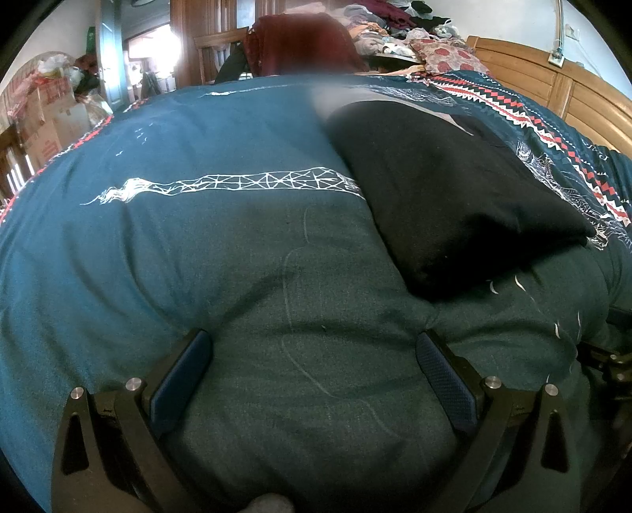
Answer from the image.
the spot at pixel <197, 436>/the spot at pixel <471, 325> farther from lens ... spot at pixel <471, 325>
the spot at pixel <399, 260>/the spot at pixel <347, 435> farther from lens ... spot at pixel <399, 260>
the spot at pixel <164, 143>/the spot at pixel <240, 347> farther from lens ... spot at pixel <164, 143>
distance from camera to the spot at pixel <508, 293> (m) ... 0.106
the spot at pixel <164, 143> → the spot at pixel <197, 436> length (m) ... 0.310
